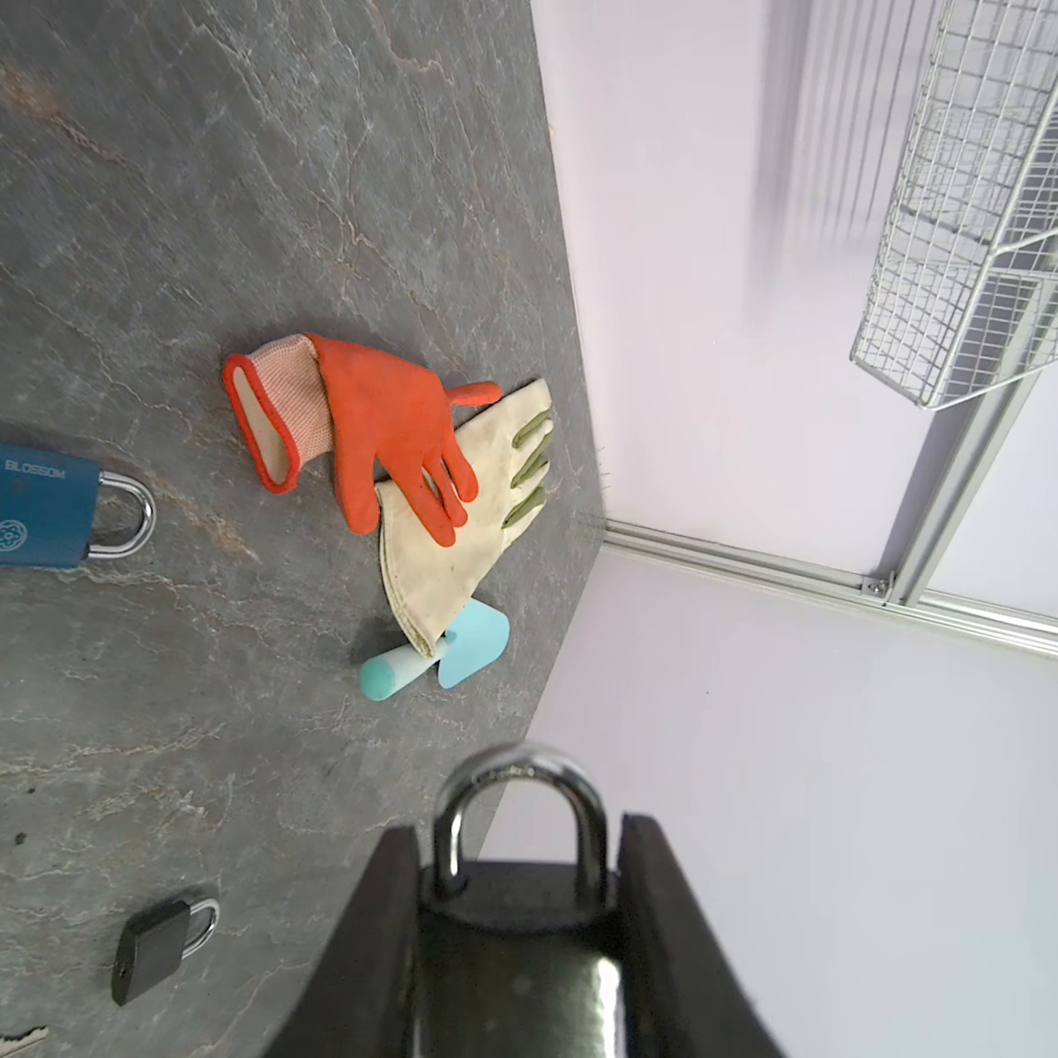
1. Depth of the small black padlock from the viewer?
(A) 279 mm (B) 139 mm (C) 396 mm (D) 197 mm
(A) 279 mm
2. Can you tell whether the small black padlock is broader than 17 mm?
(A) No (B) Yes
(B) Yes
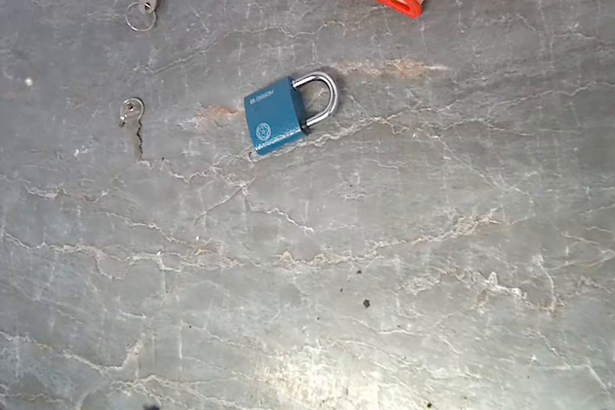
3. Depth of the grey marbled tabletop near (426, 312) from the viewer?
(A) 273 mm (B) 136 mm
(A) 273 mm
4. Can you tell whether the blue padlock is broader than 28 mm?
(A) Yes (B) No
(A) Yes
